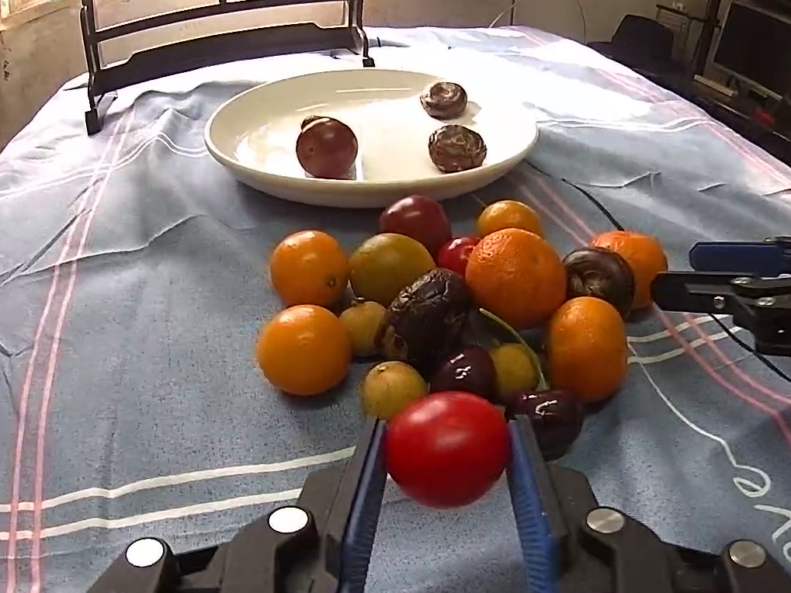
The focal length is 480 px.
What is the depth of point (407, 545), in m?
0.14
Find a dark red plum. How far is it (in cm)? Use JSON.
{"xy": [326, 147], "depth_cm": 29.2}
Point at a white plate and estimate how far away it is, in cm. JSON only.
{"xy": [265, 145], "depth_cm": 34.1}
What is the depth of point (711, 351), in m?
0.22
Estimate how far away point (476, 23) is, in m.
1.21
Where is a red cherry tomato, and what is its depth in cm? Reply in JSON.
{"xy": [445, 448], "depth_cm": 10.7}
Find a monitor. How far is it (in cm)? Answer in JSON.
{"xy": [769, 44], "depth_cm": 114.3}
